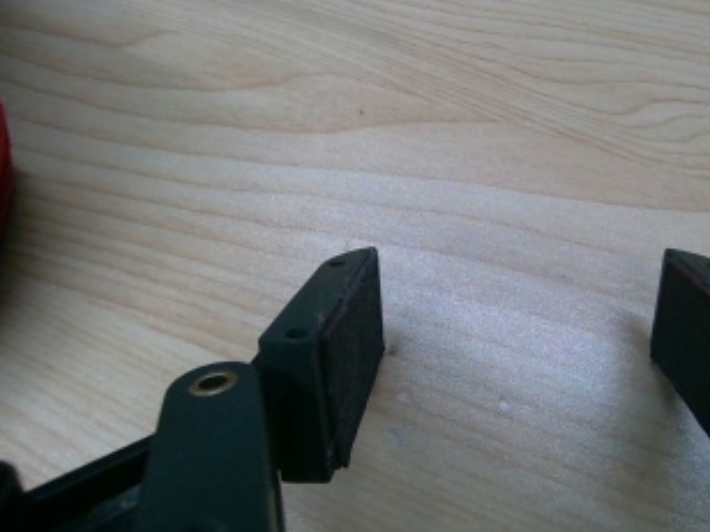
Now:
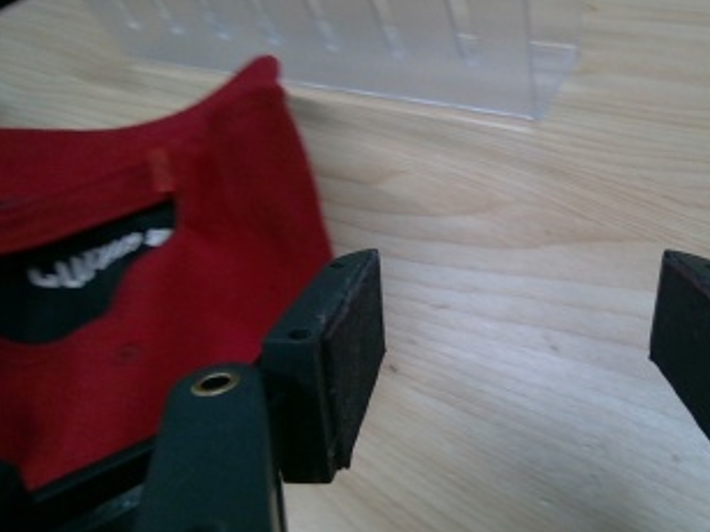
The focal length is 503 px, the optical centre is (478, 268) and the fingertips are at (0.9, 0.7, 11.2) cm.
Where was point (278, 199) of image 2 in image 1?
out of view
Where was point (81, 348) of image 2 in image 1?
out of view
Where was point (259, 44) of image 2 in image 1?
out of view
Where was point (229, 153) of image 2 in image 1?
out of view
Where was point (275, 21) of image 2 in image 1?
out of view
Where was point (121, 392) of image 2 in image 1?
out of view
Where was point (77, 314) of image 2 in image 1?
out of view
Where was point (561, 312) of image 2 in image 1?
[369, 214]
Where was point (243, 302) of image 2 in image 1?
out of view
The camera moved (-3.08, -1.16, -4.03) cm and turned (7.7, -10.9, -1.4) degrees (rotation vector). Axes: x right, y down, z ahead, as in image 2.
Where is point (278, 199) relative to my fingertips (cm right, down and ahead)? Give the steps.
Same point in image 1: out of view, so can't triangulate
Estimated depth: about 19.4 cm
Right of the camera = (x - centre x) * depth / focal length = (278 - 478) * 19.4 / 503 = -7.7 cm
Down from the camera = (y - centre y) * depth / focal length = (199 - 268) * 19.4 / 503 = -2.7 cm
Offset = (right, down, depth) - fingertips = (-7.7, -2.7, 19.4) - (0.9, 0.7, 11.2) = (-8.6, -3.4, 8.2) cm
Is that point where the fingertips would close? no
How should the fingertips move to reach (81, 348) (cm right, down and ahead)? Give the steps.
Same point in image 1: out of view, so can't triangulate
Estimated depth: about 18.1 cm
Right of the camera = (x - centre x) * depth / focal length = (81 - 478) * 18.1 / 503 = -14.3 cm
Down from the camera = (y - centre y) * depth / focal length = (348 - 268) * 18.1 / 503 = 2.9 cm
Offset = (right, down, depth) - fingertips = (-14.3, 2.9, 18.1) - (0.9, 0.7, 11.2) = (-15.2, 2.2, 6.9) cm
Is that point where the fingertips would close? no
